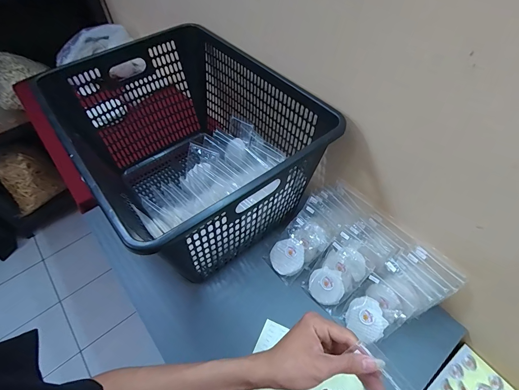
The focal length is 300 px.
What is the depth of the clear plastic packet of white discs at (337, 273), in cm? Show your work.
Endpoints: (365, 244), (316, 302)
Physical size ≈ 15.9 cm
Size in pixels = √((365 - 316)² + (302 - 244)²) = 76 px
Depth = focal length · physical size / size in pixels = 300 · 15.9 / 76 = 62.8 cm
